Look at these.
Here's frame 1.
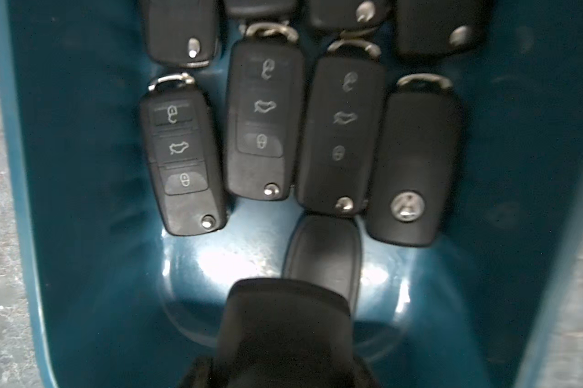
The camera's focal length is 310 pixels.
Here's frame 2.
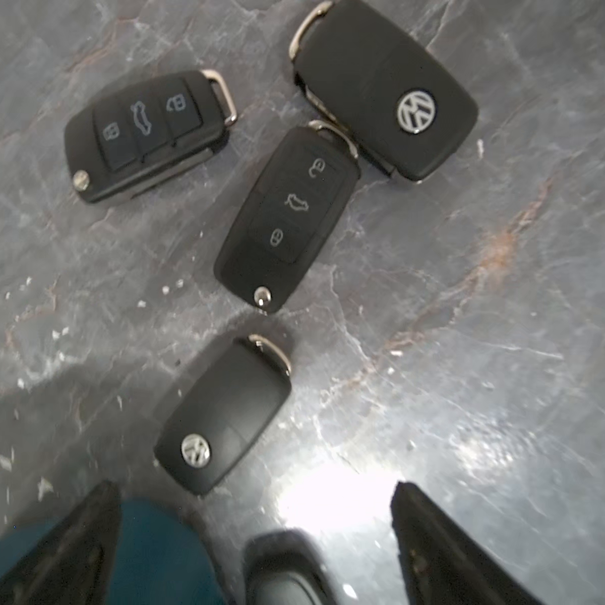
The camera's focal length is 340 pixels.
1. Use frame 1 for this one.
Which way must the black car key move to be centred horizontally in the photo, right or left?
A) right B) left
A) right
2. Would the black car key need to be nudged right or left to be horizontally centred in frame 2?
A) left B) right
B) right
